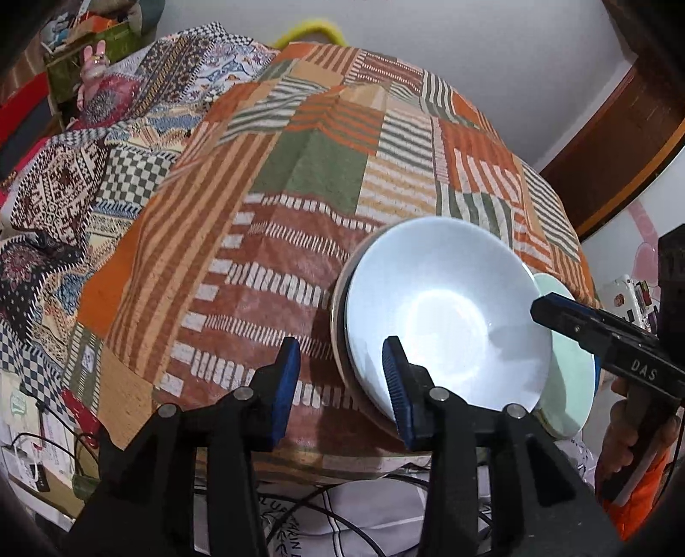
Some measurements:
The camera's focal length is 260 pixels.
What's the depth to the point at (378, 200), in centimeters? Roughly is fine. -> 24
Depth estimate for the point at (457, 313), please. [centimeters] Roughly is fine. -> 17
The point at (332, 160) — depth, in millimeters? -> 243
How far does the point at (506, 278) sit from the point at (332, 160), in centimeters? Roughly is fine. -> 19
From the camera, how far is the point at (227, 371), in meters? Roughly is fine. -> 0.14
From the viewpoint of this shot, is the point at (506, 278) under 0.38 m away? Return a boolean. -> True
